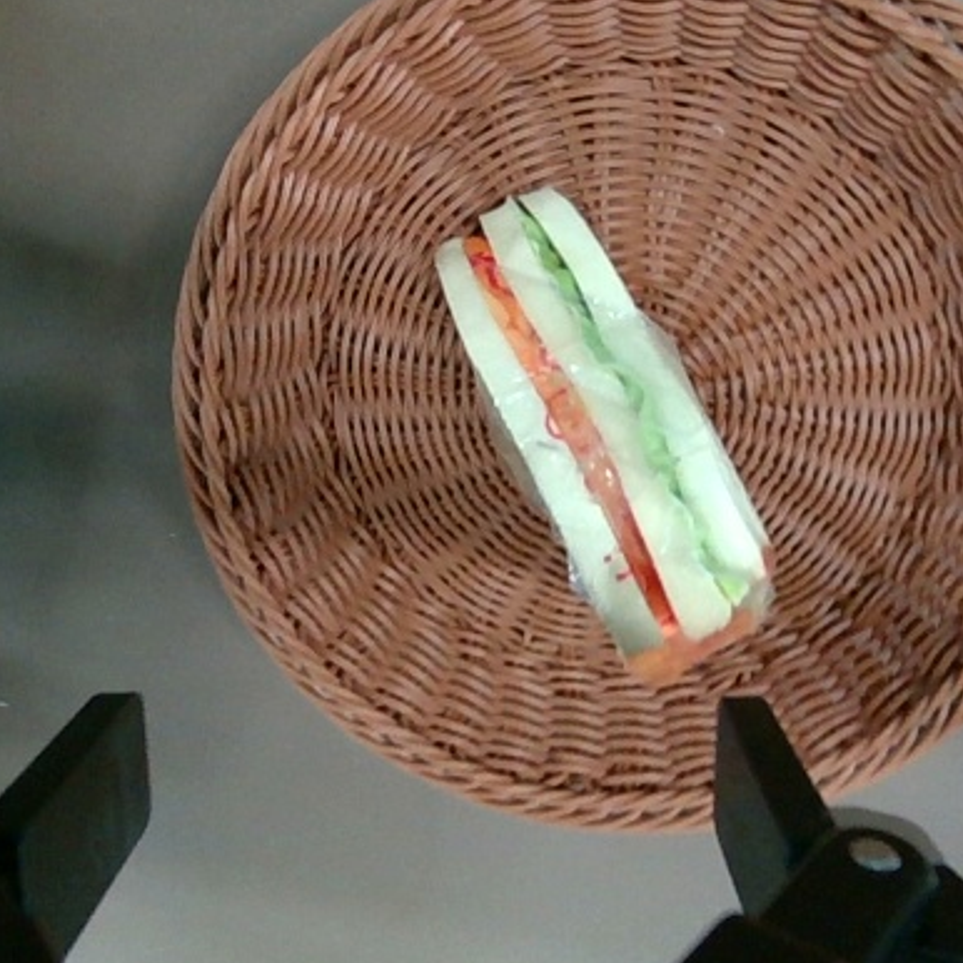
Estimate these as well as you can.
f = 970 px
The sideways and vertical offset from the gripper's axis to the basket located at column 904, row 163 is 13.8 cm to the right and 10.2 cm up.
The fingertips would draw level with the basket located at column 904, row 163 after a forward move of 16.0 cm.
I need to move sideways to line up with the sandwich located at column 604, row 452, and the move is 3.7 cm to the right.
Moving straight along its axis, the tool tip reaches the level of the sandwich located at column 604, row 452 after 9.6 cm.
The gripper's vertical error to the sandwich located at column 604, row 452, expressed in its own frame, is 2.3 cm up.
